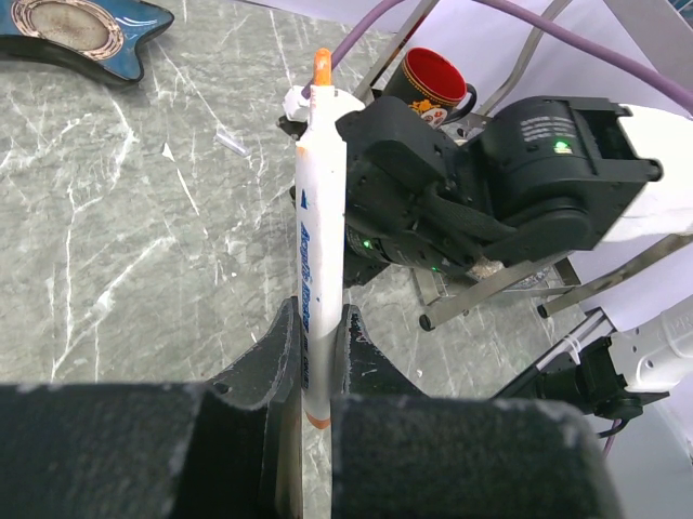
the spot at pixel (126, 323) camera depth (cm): 36.6
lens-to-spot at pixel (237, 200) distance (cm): 49.0
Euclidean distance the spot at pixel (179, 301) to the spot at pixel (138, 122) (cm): 22.0
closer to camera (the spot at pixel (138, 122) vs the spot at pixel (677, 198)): spot at pixel (677, 198)
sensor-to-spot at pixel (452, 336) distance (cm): 56.0
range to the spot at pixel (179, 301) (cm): 39.9
